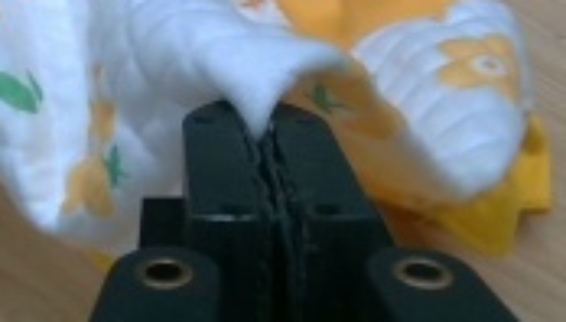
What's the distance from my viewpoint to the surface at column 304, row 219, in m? ~0.079 metres
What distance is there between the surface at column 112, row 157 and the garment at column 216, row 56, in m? ~0.038 metres
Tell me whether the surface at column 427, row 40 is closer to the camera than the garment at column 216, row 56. No
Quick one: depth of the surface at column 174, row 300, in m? ~0.067 metres
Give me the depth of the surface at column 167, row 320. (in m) ~0.064 metres
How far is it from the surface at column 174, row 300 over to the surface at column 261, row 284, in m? ~0.017 metres
